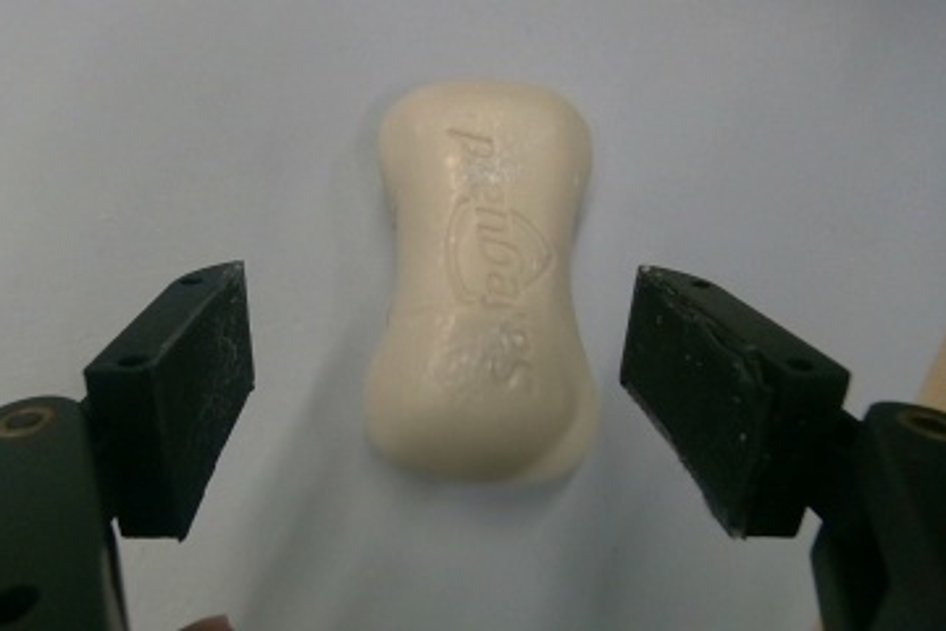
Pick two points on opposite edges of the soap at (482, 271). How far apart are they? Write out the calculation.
Actual span ≈ 9.1 cm
Endpoints: (482, 82), (482, 479)
Apparent span = 479 - 82 = 397 px
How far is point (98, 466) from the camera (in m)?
0.069
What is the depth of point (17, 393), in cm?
14.9
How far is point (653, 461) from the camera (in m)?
0.144
